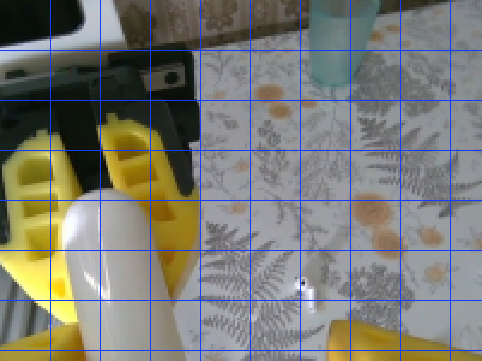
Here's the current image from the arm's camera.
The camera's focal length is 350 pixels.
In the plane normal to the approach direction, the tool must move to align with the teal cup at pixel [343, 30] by 16 centimetres right and 8 centimetres up.
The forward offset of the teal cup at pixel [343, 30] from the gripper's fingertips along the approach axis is 37 centimetres.
